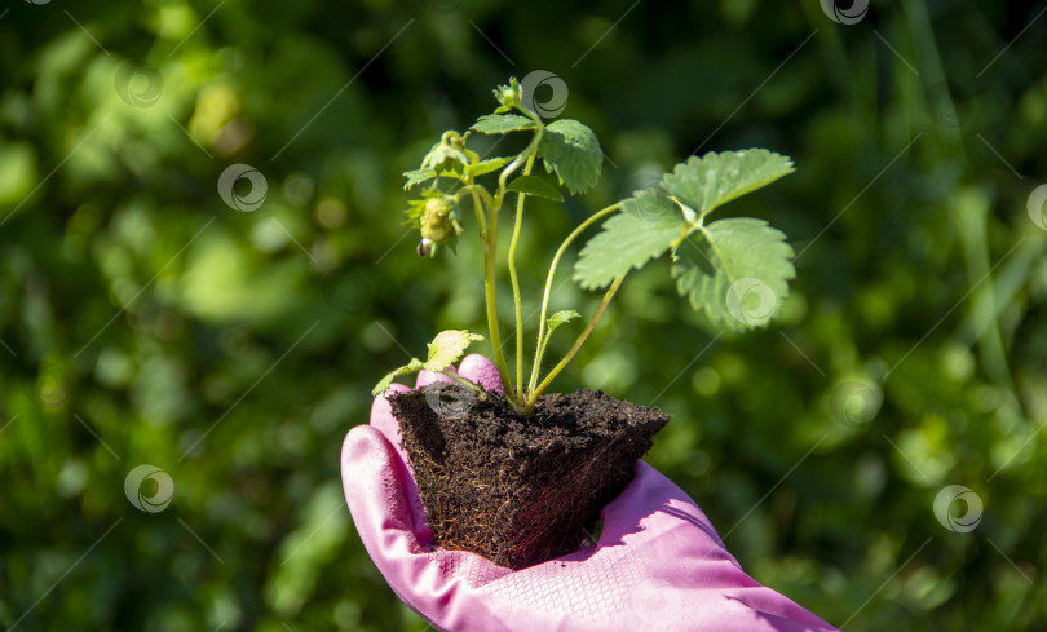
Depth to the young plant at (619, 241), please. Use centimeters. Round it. about 37 cm
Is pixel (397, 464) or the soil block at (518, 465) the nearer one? the soil block at (518, 465)
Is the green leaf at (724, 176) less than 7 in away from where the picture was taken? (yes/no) no
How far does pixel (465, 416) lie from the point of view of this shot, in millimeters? about 399 mm
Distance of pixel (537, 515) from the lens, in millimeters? about 397 mm
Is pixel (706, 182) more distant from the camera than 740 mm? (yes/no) no
